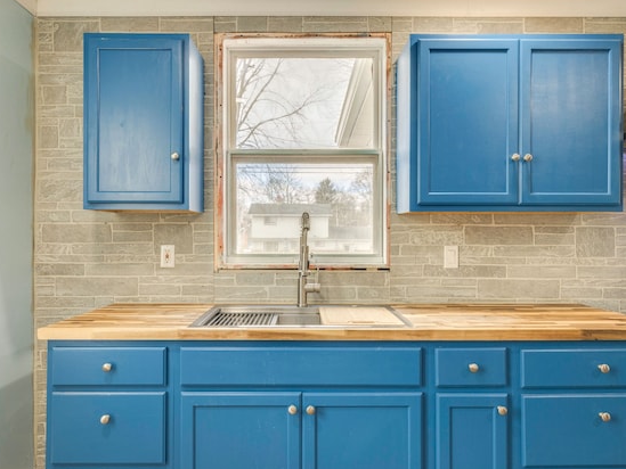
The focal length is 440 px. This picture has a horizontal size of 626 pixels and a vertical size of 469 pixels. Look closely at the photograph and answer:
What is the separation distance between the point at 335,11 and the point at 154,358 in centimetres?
194

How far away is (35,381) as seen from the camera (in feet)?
7.76

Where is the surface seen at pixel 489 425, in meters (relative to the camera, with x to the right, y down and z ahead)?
(0.71, 0.76, 1.74)

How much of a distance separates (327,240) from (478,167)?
0.87 meters

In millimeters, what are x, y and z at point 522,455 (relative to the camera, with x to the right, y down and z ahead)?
(841, 888, 1742)

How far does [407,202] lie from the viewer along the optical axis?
213cm

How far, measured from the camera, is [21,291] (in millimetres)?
2263

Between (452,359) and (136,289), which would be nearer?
(452,359)

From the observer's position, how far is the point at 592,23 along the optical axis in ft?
7.63

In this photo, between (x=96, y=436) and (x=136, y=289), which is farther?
(x=136, y=289)

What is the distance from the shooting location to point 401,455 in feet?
5.71

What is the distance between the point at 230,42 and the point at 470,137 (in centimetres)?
137

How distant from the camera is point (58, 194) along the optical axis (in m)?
2.38

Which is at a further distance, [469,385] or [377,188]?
[377,188]

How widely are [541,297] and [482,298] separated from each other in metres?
0.32

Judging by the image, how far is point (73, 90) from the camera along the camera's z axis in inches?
93.6

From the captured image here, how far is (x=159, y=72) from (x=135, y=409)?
4.87 feet

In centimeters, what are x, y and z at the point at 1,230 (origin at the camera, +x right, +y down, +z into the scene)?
(-149, -2, 212)

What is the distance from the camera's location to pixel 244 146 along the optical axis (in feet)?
7.95

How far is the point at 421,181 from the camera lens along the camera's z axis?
6.68 feet

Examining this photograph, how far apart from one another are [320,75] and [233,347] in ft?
5.06
